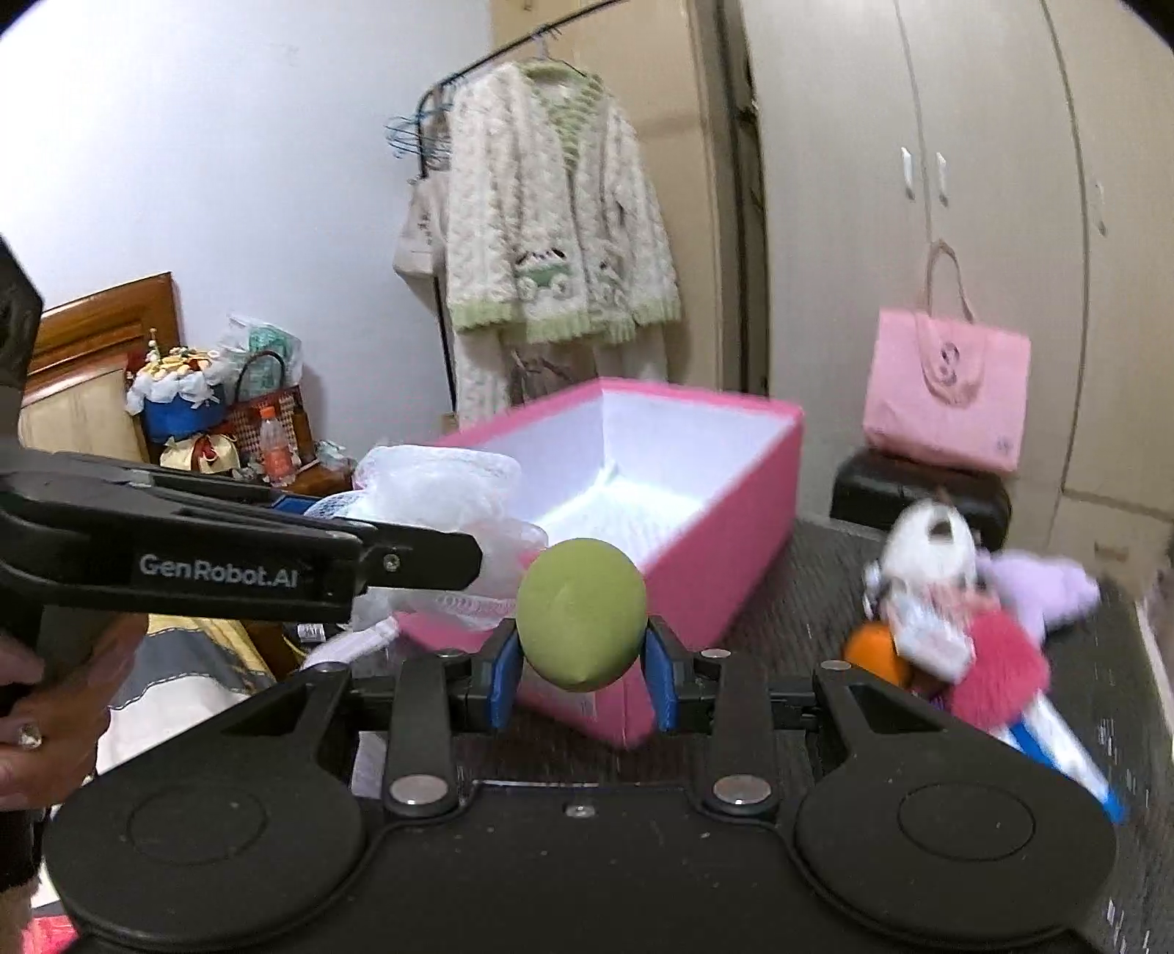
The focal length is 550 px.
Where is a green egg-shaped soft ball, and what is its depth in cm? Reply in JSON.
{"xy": [580, 597], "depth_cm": 12.6}
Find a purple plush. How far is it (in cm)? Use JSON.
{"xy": [1045, 591], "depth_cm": 27.8}
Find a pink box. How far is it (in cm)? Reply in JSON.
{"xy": [687, 478], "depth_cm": 50.9}
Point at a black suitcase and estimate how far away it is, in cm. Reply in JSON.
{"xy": [878, 485], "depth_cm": 87.8}
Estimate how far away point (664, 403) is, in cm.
49.2
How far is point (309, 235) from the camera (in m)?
1.22
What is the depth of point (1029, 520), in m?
0.87
